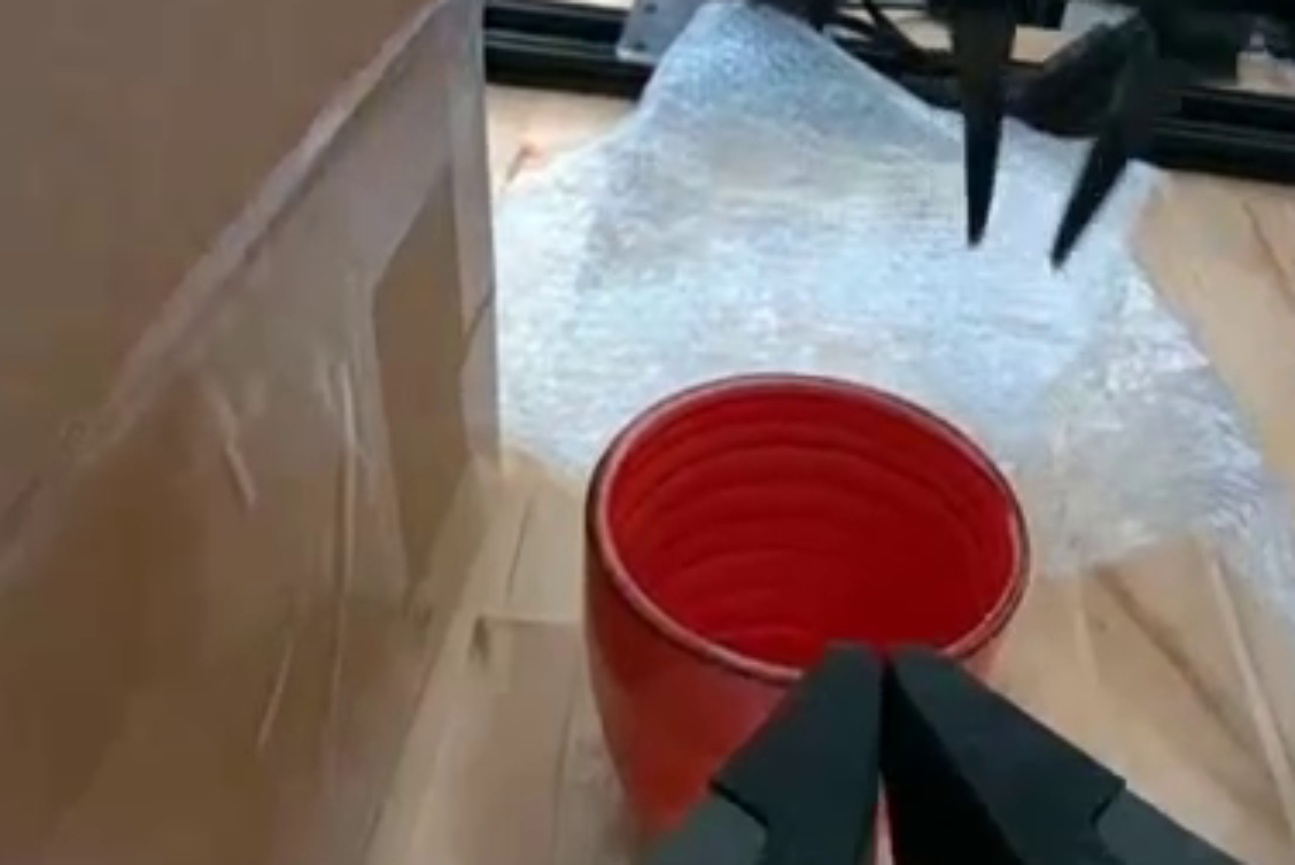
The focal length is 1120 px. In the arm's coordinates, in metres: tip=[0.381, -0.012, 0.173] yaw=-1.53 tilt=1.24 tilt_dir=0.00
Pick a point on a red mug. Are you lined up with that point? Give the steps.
Red mug: pixel (804, 570)
Going straight down, the gripper lands: below the image
Offset right in the image ≈ 0.008 m
Offset up in the image ≈ 0.123 m
Image right, in the arm's axes = (cos(yaw), sin(yaw)) = (cos(-1.53), sin(-1.53)) = (0.041, -0.999)
Image up, in the arm's axes = (-sin(yaw), cos(yaw)) = (0.999, 0.041)
Move = offset right * image right + offset up * image up = 0.008 * (0.041, -0.999) + 0.123 * (0.999, 0.041) = (0.123, -0.003) m
New position = tip + move = (0.381, -0.012) + (0.123, -0.003) = (0.504, -0.015) m
Distance to move = sqrt(0.123^2 + (-0.003)^2) = 0.123 m
Lined up (within 0.02 m)? 0.123 >= 0.02, so no
